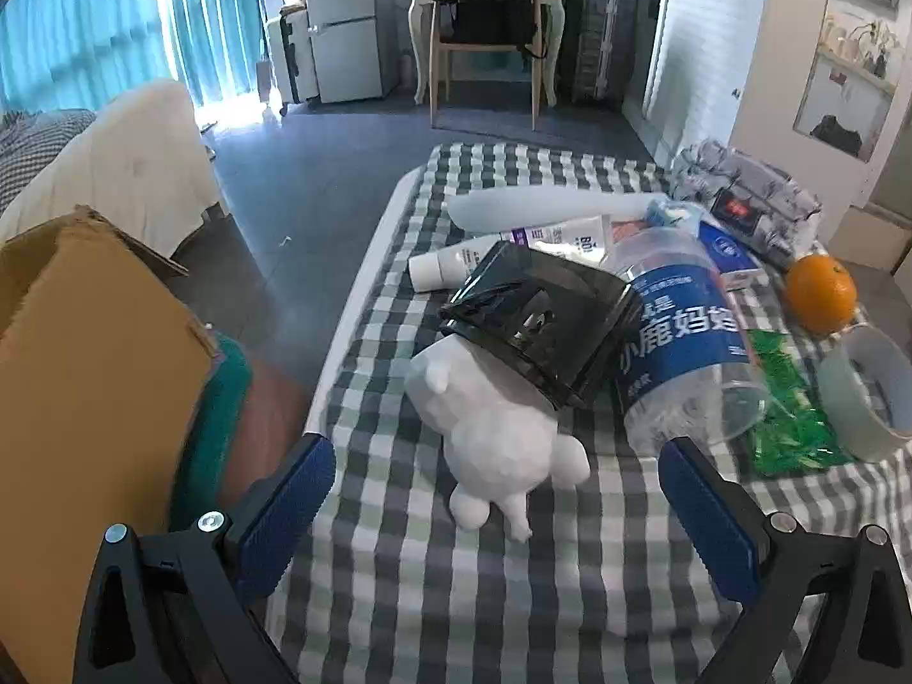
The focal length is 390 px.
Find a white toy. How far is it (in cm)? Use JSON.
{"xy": [493, 433], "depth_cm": 12.2}
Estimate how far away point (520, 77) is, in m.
2.012
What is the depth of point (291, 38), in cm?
150.3
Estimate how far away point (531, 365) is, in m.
0.119
